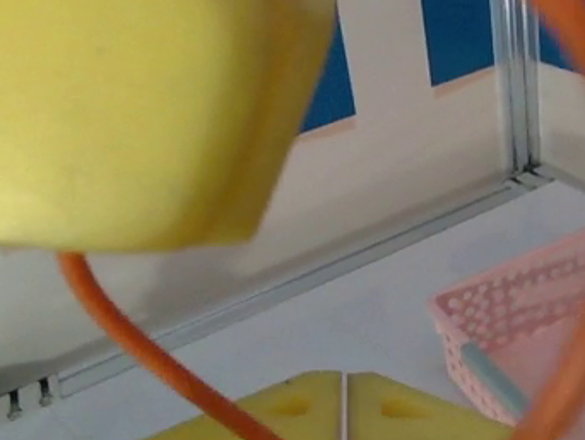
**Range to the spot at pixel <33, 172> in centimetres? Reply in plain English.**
The spot at pixel <33, 172> sits about 3.3 cm away.

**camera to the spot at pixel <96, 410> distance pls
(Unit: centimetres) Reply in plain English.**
Depth: 63.9 cm.

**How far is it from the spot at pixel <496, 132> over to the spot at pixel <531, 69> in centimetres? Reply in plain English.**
Roughly 9.7 cm in a straight line.

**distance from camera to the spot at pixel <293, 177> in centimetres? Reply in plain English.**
The spot at pixel <293, 177> sits about 79.2 cm away.

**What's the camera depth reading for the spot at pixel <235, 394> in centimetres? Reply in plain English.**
About 61.7 cm from the camera.

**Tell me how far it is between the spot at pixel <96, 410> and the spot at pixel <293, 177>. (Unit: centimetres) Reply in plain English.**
roughly 32.4 cm

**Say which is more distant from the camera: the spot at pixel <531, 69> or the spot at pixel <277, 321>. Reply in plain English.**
The spot at pixel <531, 69> sits farther back.

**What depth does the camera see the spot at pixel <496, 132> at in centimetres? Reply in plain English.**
Depth: 88.7 cm.

